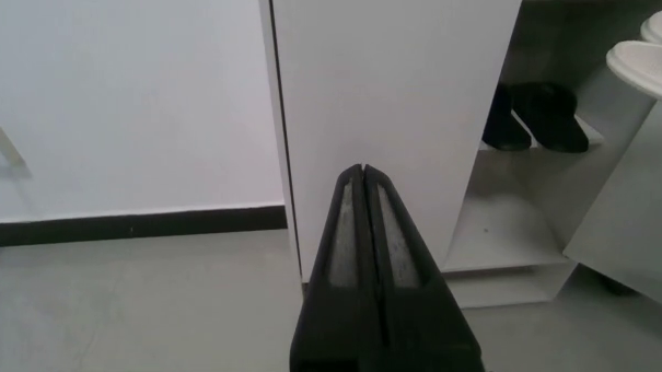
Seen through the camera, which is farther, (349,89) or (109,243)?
(109,243)

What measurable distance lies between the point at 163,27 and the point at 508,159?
692 mm

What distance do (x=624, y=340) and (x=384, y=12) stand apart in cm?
73.4

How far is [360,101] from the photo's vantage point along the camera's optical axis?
377mm

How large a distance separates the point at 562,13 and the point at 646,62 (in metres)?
0.432

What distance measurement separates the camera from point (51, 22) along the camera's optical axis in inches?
21.63

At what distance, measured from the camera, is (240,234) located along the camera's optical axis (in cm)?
82.1

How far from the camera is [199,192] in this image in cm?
76.3

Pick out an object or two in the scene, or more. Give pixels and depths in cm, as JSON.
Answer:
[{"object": "floor", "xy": [128, 298], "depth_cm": 71.3}, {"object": "bare bottom board", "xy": [510, 228], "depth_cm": 66.5}]

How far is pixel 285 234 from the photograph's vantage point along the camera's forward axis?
818 millimetres

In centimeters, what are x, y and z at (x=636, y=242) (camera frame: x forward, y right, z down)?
(52.2, 45.0, 8.3)

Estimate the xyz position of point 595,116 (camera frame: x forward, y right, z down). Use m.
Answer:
(0.541, 0.402, -0.105)

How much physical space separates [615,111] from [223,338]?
2.375 feet

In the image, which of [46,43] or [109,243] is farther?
[109,243]

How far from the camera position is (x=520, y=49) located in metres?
0.635

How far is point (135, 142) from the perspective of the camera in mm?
681

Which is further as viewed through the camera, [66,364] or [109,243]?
[109,243]

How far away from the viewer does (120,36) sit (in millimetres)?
568
